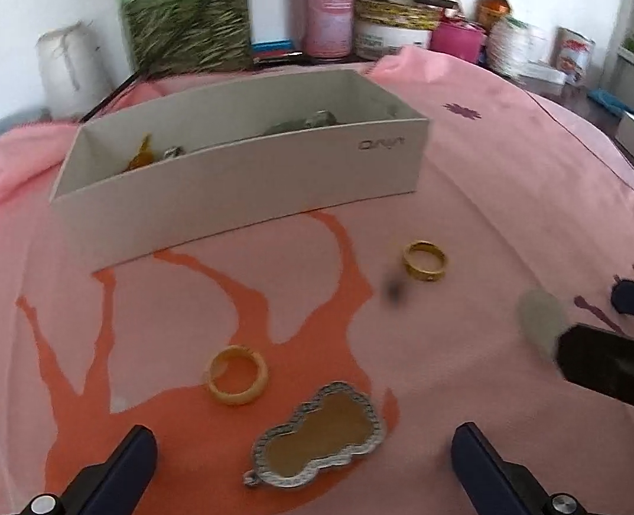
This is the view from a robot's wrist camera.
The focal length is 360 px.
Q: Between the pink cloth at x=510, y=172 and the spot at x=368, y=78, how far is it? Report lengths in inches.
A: 5 inches
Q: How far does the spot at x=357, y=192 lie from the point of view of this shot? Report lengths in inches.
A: 7 inches
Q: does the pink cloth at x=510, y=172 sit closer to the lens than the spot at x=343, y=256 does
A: no
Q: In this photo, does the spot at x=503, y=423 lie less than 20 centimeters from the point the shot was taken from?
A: yes
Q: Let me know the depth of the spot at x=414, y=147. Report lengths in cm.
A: 18 centimeters
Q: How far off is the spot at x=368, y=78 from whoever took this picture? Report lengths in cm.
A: 22 centimeters
